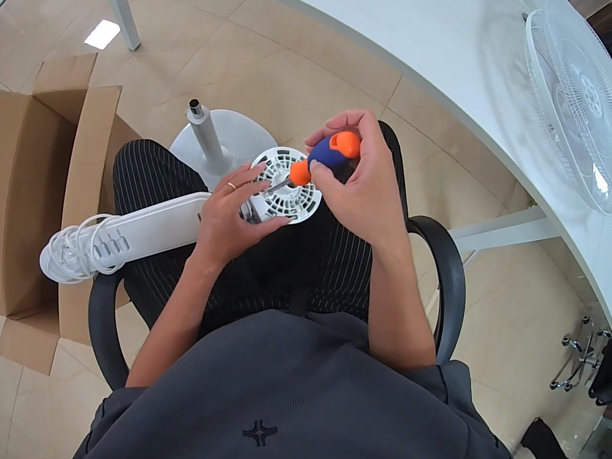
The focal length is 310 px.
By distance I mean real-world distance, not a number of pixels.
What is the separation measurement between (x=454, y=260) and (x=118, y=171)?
0.623m

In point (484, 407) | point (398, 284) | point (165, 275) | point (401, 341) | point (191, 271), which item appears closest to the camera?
point (398, 284)

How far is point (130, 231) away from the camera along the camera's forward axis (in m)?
0.398

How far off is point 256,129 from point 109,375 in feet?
2.995

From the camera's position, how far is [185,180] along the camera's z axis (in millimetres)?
518

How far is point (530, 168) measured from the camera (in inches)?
16.20

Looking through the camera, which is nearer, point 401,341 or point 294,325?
point 401,341

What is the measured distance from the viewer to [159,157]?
0.503 metres

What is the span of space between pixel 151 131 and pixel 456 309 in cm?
108.1

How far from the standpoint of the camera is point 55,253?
1.199 feet

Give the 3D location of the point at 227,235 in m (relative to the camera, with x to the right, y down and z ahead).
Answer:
(-0.097, 0.008, 0.370)

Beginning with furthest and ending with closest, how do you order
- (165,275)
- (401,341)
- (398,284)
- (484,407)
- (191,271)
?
(484,407), (165,275), (191,271), (401,341), (398,284)

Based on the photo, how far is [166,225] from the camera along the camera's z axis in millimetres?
409

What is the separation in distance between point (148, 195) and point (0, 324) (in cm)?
60.1

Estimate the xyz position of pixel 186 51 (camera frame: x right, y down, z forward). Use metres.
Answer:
(-0.503, -0.782, 1.087)

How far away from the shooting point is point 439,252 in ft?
1.596

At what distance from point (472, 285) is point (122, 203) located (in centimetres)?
144.9

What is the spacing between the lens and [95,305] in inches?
15.17

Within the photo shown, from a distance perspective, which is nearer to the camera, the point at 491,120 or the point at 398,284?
the point at 398,284

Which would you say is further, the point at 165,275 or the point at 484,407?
the point at 484,407

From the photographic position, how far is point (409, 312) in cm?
31.7

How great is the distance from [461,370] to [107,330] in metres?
0.517

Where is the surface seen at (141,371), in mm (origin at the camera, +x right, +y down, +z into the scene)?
(-212, 193, 329)
